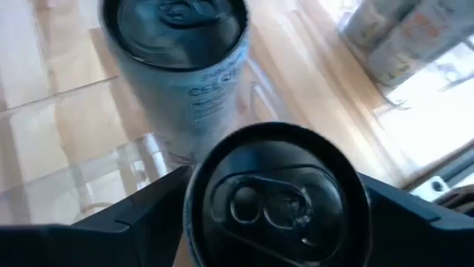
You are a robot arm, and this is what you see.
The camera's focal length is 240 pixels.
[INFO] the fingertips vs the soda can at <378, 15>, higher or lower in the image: lower
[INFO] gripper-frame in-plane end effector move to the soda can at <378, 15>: 0.144m right, then 0.086m up
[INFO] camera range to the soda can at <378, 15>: 0.271m
